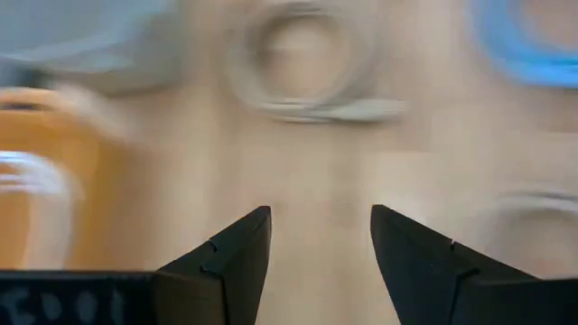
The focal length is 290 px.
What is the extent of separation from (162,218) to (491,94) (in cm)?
32.4

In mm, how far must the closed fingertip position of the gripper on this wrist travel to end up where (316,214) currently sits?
149

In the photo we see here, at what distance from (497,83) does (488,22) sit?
64 mm

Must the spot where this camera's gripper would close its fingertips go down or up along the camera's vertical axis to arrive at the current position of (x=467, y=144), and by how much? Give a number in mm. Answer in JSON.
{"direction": "up", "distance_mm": 37}

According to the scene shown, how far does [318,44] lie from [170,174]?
7.82 inches

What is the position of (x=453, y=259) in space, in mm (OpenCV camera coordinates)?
(36, 21, 65)

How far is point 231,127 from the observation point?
0.291 metres

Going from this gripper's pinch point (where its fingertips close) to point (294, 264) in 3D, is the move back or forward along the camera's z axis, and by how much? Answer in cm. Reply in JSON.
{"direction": "forward", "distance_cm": 13.9}

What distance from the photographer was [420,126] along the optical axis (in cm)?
26.2

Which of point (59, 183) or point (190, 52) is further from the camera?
point (190, 52)

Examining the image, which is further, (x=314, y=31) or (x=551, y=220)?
(x=314, y=31)

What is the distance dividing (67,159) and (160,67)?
138mm

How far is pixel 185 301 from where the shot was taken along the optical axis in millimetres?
46

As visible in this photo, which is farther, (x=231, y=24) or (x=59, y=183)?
(x=231, y=24)

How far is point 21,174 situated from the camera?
27.7 centimetres

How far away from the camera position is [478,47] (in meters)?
0.271

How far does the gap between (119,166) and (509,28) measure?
0.392m

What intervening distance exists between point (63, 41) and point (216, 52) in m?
0.137

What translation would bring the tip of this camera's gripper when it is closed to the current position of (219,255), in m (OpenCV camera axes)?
(-0.027, 0.002, -0.042)

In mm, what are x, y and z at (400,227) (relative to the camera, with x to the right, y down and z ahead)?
(31, 18, 83)

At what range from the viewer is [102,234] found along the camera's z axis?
0.872 ft

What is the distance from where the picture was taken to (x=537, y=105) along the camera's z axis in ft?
0.823

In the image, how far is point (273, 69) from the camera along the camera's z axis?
0.299 metres

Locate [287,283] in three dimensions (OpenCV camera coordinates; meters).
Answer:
(-0.003, 0.099, 0.245)

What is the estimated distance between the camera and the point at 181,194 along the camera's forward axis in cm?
28.1
